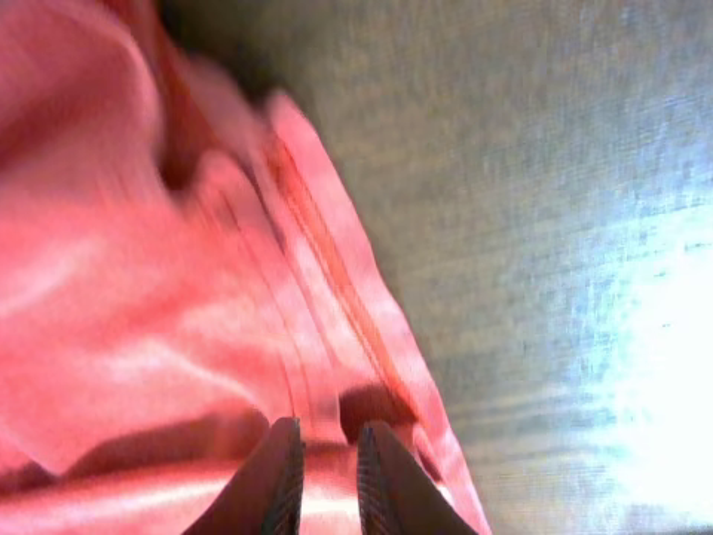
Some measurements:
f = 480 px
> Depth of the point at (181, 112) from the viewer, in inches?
4.7 inches
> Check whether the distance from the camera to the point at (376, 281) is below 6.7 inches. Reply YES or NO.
YES
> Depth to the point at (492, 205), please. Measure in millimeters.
119 millimeters
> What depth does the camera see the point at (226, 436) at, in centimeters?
15.9 centimeters
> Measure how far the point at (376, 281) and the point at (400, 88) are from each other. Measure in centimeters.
4.9 centimeters
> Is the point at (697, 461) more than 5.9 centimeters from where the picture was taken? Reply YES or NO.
YES
